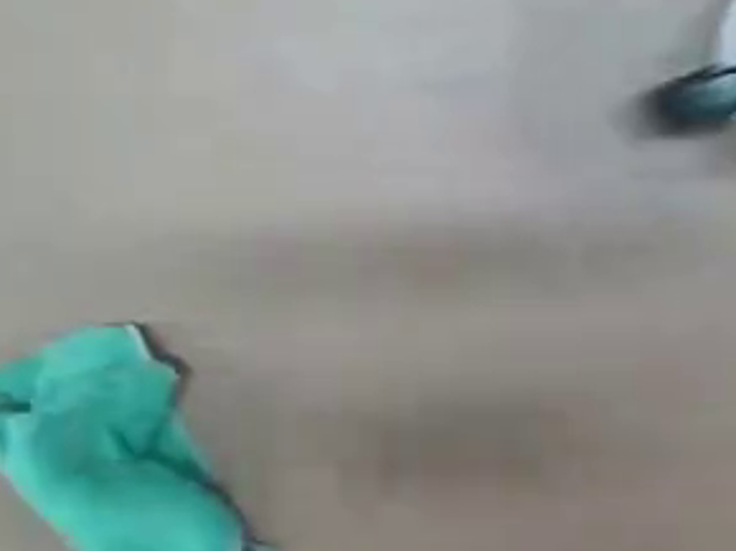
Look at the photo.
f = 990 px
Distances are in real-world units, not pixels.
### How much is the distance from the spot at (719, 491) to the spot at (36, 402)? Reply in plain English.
The estimated distance from the spot at (36, 402) to the spot at (719, 491) is 12 inches.

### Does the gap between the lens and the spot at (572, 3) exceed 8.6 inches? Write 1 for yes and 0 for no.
1

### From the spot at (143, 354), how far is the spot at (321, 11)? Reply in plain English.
The spot at (143, 354) and the spot at (321, 11) are 7 inches apart.

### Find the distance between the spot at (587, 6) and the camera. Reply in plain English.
Measured from the camera, the spot at (587, 6) is 16 inches away.

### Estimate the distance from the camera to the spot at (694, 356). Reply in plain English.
The spot at (694, 356) lies at roughly 17 inches from the camera.

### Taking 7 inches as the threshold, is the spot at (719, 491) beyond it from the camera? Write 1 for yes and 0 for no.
1

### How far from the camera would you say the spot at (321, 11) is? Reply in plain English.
The distance between the lens and the spot at (321, 11) is 16 inches.

